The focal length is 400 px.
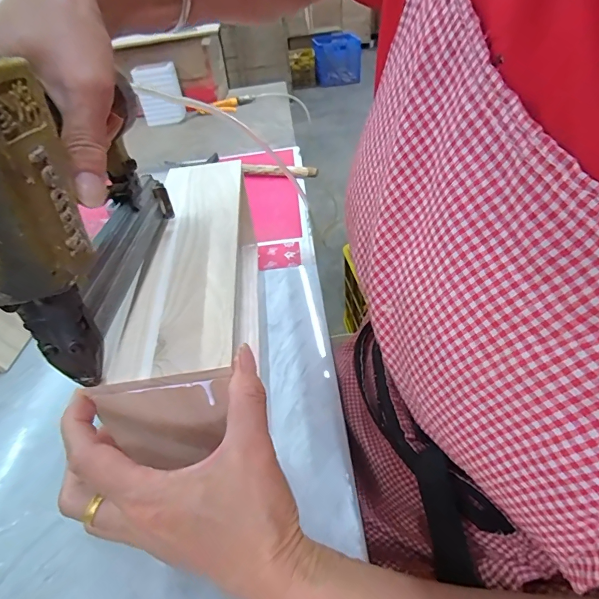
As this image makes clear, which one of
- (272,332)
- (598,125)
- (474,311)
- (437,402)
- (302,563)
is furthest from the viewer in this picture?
(272,332)

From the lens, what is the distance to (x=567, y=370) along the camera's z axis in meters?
0.121

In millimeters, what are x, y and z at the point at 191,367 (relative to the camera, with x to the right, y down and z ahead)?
(-62, 39, 232)

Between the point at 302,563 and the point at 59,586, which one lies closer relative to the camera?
the point at 302,563

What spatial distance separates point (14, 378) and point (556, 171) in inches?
19.42

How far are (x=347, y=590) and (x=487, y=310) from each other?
0.153 m

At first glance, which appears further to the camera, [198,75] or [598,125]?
[198,75]

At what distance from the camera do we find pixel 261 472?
8.34 inches

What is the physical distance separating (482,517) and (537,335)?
0.602 ft

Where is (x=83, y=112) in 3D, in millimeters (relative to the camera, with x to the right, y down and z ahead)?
(-108, -94, 202)

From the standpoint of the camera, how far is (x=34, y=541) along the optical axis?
287 mm

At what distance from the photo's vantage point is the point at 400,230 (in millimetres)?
187

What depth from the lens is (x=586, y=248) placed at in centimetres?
12.1

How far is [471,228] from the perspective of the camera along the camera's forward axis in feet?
0.501

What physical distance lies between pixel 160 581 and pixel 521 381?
0.261 meters

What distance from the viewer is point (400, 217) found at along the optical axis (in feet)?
0.608

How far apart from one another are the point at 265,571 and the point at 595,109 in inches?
8.93

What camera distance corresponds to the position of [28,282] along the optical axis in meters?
0.165

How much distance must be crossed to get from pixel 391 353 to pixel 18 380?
1.321 ft

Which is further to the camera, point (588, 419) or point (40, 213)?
point (40, 213)

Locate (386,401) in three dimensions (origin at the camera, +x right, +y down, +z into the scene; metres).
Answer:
(0.069, 0.081, 0.318)

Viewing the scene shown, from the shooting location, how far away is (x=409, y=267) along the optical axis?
0.181m

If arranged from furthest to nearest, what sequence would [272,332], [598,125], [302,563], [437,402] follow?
1. [272,332]
2. [302,563]
3. [437,402]
4. [598,125]
